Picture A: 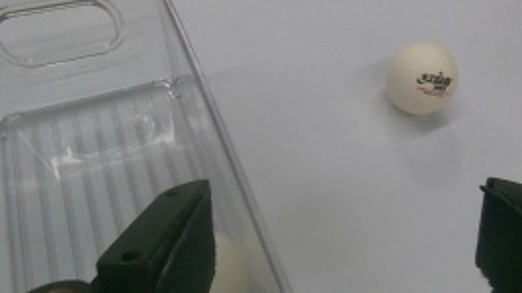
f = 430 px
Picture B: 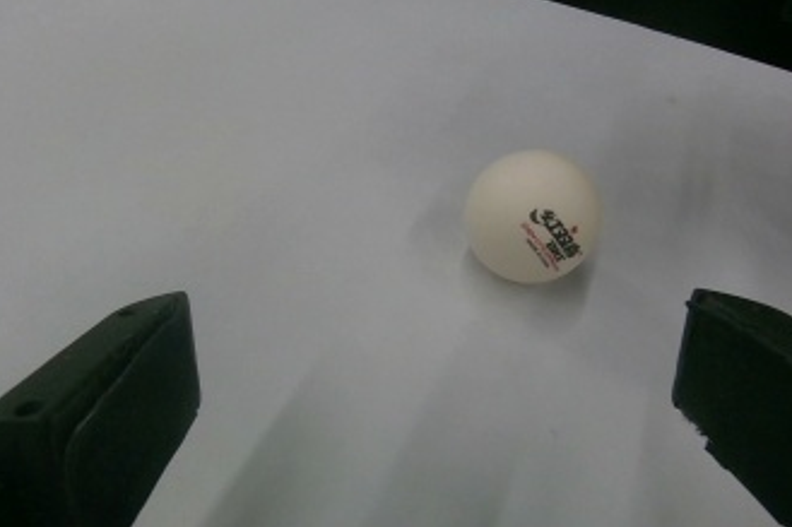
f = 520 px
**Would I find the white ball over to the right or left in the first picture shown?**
Right.

